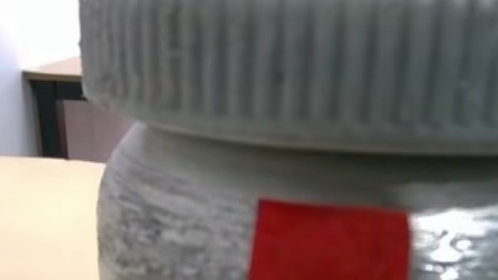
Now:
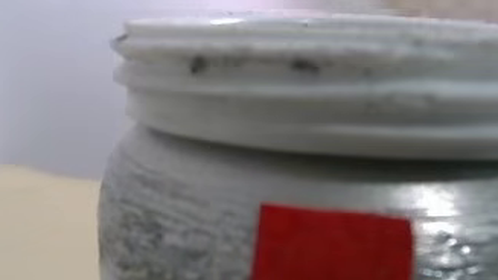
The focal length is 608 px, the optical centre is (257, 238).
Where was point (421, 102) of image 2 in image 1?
moved
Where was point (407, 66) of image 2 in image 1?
moved
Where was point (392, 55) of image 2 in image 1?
moved
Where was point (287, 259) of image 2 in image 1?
moved
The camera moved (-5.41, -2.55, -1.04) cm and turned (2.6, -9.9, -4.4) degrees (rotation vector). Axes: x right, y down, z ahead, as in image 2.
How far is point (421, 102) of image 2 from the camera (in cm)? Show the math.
Same point in image 1: it moved, so can't triangulate
Estimated depth ~ 5.6 cm
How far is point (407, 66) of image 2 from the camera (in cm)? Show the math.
Same point in image 1: it moved, so can't triangulate
Estimated depth ~ 5.6 cm
